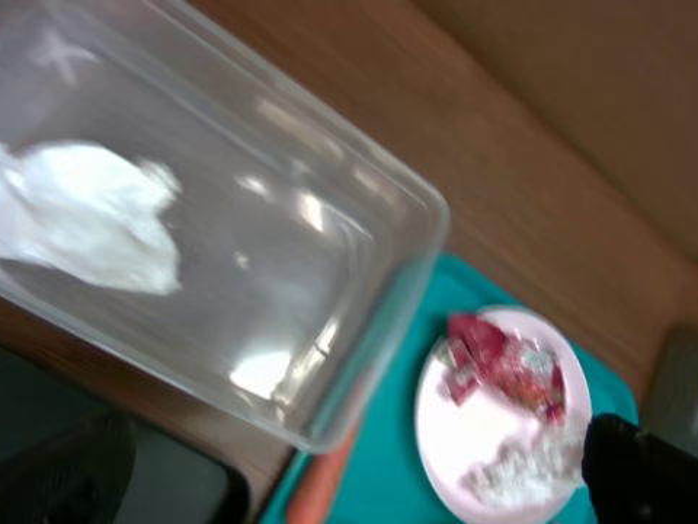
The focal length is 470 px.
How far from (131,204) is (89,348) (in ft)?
0.337

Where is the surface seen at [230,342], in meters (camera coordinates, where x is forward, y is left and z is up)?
(0.355, 0.088, -0.060)

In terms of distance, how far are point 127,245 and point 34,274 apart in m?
0.061

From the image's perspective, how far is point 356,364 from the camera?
371mm

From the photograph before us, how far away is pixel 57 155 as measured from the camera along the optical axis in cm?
31.3

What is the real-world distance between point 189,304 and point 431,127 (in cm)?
27.3

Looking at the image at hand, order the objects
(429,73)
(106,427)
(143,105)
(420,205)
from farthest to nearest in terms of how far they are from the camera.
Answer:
(429,73), (143,105), (420,205), (106,427)

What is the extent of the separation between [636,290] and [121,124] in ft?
1.749

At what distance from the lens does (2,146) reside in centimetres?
32.2

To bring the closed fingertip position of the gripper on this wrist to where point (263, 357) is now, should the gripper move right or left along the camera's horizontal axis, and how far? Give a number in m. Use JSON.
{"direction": "left", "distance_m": 0.066}

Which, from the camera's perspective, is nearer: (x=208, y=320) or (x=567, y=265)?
(x=208, y=320)

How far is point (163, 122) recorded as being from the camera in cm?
36.2

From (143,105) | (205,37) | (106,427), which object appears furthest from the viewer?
(143,105)

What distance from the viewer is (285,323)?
371mm

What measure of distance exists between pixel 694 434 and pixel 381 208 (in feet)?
1.202

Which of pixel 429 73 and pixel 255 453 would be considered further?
pixel 429 73

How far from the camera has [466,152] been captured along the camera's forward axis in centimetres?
46.2

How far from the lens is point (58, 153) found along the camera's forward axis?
0.313m

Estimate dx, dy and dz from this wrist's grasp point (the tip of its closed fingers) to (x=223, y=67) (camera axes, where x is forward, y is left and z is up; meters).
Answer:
(0.183, 0.075, 0.148)

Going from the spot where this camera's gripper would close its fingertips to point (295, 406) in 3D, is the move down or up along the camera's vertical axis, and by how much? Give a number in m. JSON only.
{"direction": "down", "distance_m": 0.077}

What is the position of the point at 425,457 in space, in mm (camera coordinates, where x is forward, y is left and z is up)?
(375, -61, -157)

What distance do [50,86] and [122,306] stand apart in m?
0.164

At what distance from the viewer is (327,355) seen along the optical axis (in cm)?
37.7

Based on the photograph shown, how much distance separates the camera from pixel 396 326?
0.294 meters

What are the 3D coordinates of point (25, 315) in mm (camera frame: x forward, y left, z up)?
(316, 214, -35)

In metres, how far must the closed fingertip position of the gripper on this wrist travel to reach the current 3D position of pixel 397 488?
0.328
